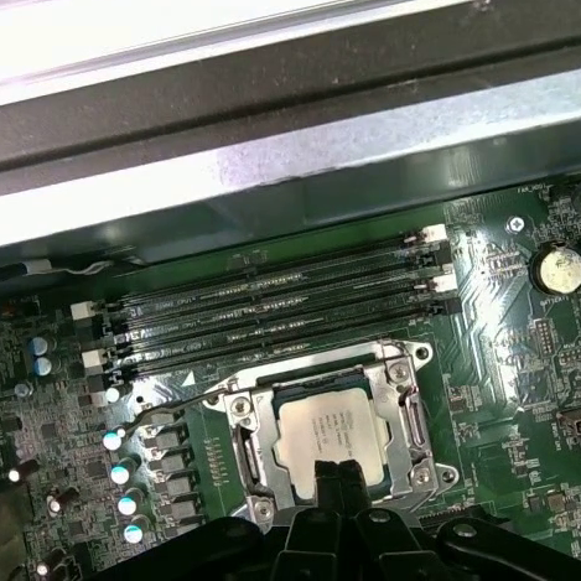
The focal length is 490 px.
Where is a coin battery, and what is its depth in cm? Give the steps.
Location: (559, 269)
Endpoints: (558, 245), (558, 294)
Size in the image = 294 - 245 = 49 px
Actual size ≈ 2.1 cm
Distance = focal length × actual size / size in the image = 490 × 2.1 / 49 = 21.0 cm
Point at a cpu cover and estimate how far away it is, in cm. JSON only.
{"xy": [245, 444], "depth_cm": 21.2}
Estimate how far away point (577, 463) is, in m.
0.216
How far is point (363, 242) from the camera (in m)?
0.213
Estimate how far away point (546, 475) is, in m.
0.216
